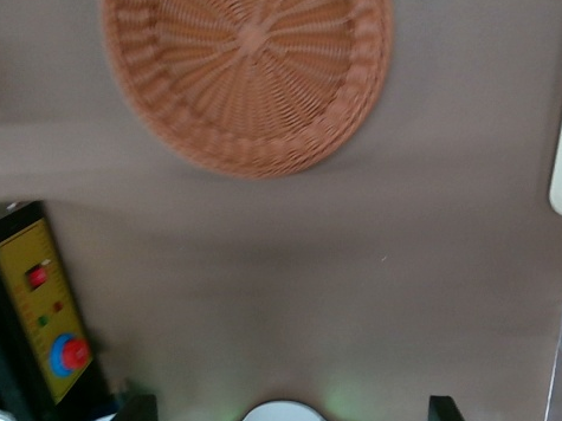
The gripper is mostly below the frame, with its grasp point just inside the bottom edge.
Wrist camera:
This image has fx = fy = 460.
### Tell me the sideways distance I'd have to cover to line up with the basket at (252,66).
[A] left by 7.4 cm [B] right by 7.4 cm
A

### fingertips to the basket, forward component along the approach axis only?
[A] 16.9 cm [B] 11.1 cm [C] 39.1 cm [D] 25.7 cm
C

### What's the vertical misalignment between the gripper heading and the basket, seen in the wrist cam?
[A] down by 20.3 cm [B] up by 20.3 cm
B

